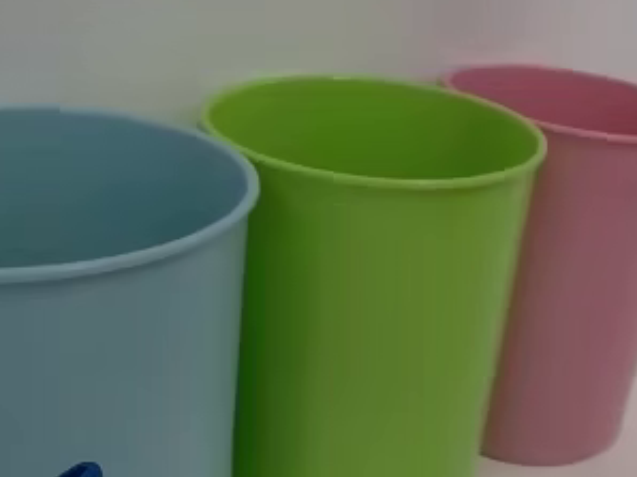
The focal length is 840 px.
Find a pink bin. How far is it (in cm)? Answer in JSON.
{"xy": [576, 262], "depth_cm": 47.5}
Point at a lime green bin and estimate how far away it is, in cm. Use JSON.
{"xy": [373, 328], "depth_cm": 36.6}
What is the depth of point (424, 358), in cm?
38.2
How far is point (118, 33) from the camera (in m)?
0.389
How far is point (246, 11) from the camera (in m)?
0.431
